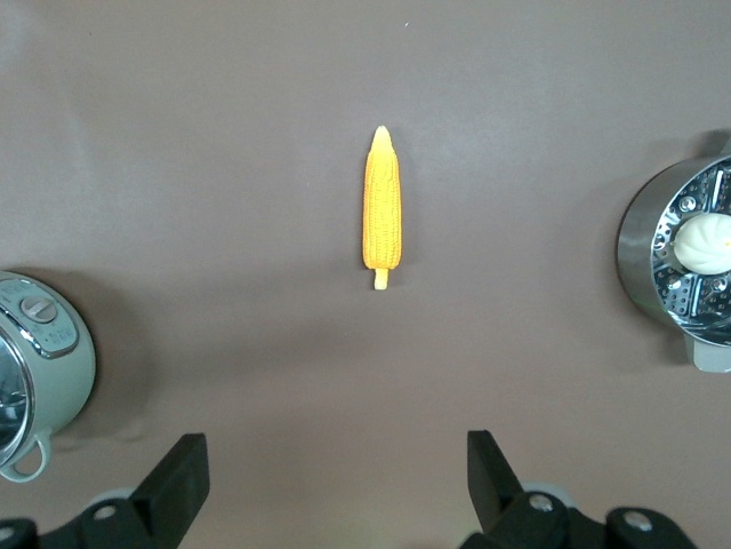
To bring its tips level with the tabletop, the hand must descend 450 mm.
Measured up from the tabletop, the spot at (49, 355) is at 103 mm.
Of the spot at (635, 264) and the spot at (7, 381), the spot at (635, 264) is lower.
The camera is 601 mm above the tabletop.
